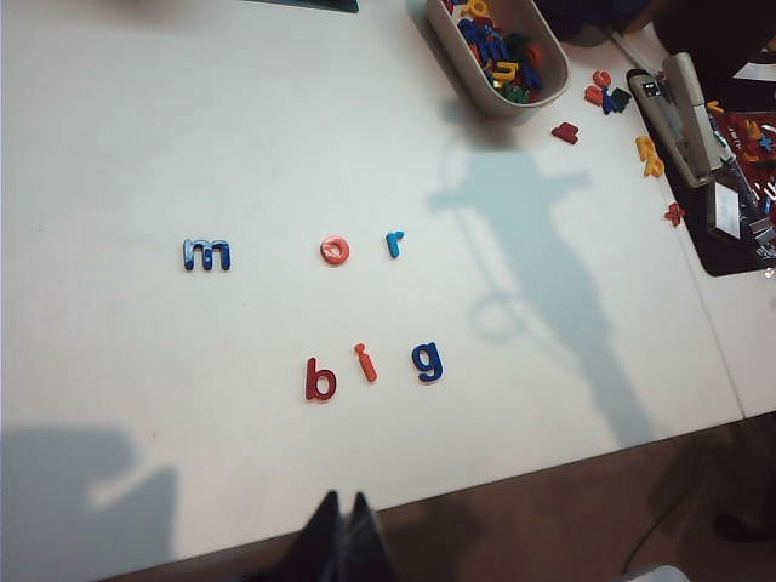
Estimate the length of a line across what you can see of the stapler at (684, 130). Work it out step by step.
Actual size ≈ 15.0 cm
Opposite edges: (661, 75), (706, 184)
Size in the image = √((706 - 661)² + (184 - 75)²) = 118 px
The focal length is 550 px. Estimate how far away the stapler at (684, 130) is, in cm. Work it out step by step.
Depth = focal length × actual size / size in the image = 550 × 15.0 / 118 = 69.9 cm
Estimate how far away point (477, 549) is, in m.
1.221
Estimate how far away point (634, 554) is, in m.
1.360
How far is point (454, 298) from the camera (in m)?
0.506
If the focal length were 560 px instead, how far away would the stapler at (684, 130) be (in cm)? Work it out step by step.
Depth = focal length × actual size / size in the image = 560 × 15.0 / 118 = 71.2 cm
